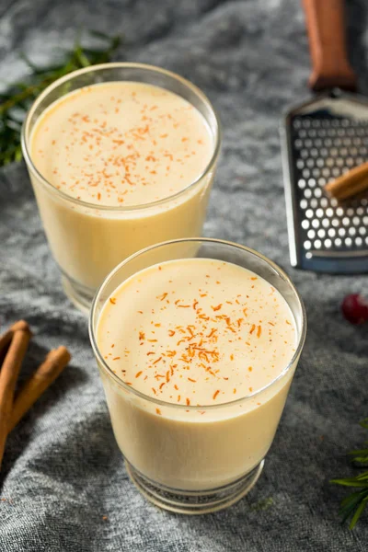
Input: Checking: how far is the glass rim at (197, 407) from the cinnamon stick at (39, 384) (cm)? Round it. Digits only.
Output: 13
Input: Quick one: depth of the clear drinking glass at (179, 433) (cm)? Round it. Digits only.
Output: 46
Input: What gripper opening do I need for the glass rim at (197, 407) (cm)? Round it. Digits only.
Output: 8
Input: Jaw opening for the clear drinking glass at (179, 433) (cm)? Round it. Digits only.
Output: 7
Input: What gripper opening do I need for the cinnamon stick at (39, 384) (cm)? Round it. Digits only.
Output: 1
